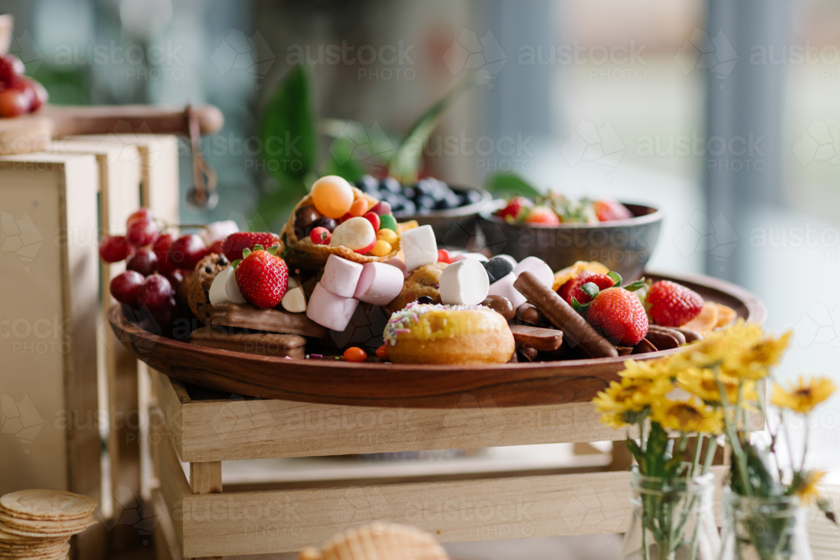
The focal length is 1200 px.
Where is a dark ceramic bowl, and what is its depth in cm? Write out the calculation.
Pixel: (580, 240)
Edge pixels: (485, 240), (655, 242)
Span in the image = √((655 − 485)² + (242 − 240)²) = 170 px
Physical span ≈ 13.7 cm
Depth = focal length × physical span ÷ span in the image = 1200 × 13.7 ÷ 170 = 96.7 cm
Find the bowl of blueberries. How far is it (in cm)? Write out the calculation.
Pixel: (433, 206)
Edge pixels: (356, 181), (477, 222)
Span in the image = √((477 − 356)² + (222 − 181)²) = 128 px
Physical span ≈ 11.3 cm
Depth = focal length × physical span ÷ span in the image = 1200 × 11.3 ÷ 128 = 105.9 cm
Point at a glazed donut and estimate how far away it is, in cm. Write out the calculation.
Pixel: (448, 336)
Edge pixels: (385, 334), (512, 337)
Span in the image = √((512 − 385)² + (337 − 334)²) = 127 px
Physical span ≈ 8.0 cm
Depth = focal length × physical span ÷ span in the image = 1200 × 8.0 ÷ 127 = 75.6 cm
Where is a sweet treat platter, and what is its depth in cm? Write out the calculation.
Pixel: (391, 311)
Edge pixels: (114, 291), (759, 316)
Span in the image = √((759 − 114)² + (316 − 291)²) = 645 px
Physical span ≈ 43.3 cm
Depth = focal length × physical span ÷ span in the image = 1200 × 43.3 ÷ 645 = 80.6 cm
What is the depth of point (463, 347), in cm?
74.4
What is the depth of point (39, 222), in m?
0.915
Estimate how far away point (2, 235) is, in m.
0.909
